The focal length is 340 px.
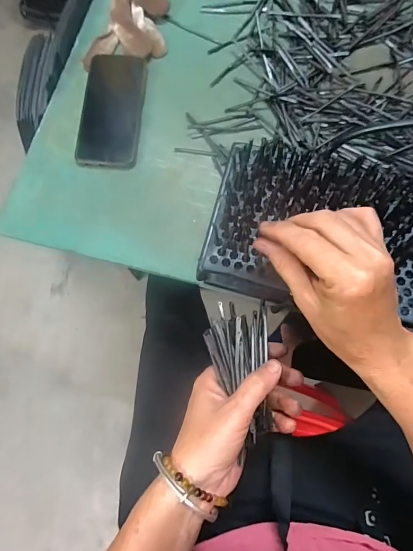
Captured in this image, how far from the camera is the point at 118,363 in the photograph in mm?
952

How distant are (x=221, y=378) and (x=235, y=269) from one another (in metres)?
0.10

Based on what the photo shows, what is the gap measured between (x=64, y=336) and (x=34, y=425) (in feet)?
0.82

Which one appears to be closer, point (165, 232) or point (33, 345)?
point (165, 232)

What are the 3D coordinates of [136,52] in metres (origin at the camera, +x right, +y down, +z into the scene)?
(-0.097, -0.310, 0.469)

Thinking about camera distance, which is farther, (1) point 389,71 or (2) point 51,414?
(2) point 51,414

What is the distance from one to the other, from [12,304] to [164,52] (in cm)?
84.2

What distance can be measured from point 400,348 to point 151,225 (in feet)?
0.97

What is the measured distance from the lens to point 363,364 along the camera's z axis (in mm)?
234

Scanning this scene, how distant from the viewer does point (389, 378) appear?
23.0cm

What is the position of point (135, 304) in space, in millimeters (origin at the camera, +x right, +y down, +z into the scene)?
(-206, 84, 984)

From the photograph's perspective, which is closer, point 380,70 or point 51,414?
point 380,70

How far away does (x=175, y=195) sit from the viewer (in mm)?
424

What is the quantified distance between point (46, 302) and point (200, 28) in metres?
0.83

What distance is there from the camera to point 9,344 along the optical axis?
3.218 ft

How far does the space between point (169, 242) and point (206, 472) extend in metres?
0.25

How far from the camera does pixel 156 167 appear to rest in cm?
43.0

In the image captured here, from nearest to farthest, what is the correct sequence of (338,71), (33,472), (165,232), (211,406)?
(211,406)
(165,232)
(338,71)
(33,472)

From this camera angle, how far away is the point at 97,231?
1.335ft

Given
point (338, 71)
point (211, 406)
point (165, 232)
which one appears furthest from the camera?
point (338, 71)

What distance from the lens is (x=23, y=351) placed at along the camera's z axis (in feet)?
3.21

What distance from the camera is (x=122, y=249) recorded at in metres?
0.40

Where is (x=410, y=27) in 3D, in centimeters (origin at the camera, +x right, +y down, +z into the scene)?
(28.2, -34.3, 46.6)
